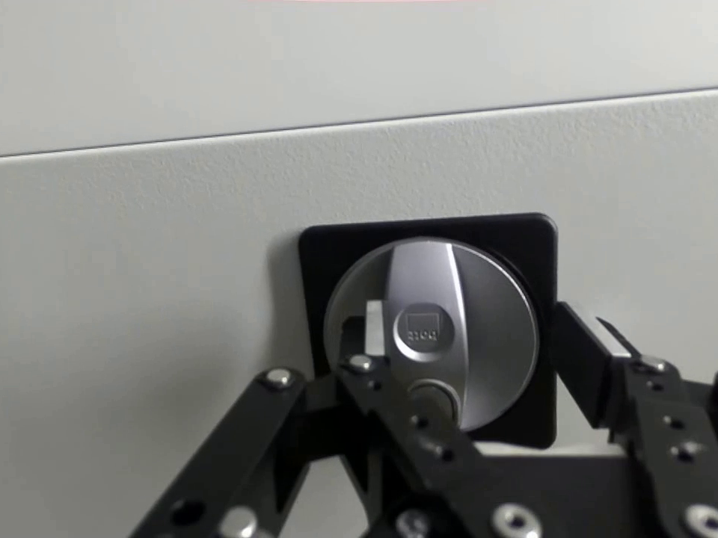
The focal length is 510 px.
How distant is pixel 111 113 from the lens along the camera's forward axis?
0.240 m

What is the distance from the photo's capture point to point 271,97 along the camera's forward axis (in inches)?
9.02

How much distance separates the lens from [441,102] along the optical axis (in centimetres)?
21.9

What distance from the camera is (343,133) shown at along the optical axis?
20.2 centimetres

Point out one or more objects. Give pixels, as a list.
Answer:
- silver knob (439,322)
- pale cabinet door (686,209)
- black plate (532,239)
